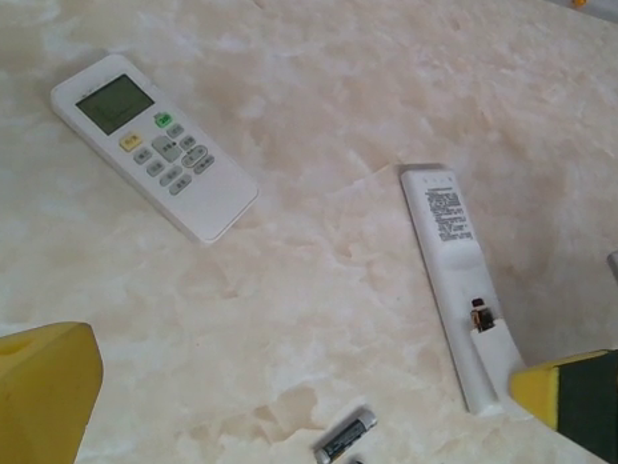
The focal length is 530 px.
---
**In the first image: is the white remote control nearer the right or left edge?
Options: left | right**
left

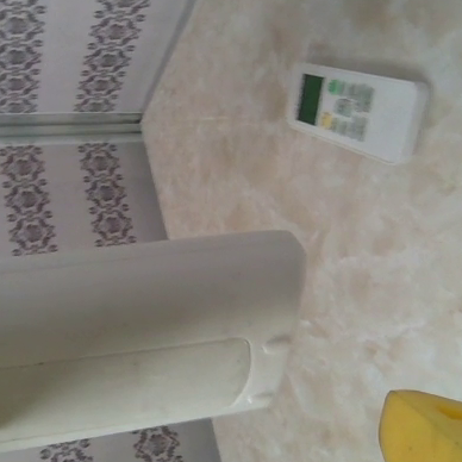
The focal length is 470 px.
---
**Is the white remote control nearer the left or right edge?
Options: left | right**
right

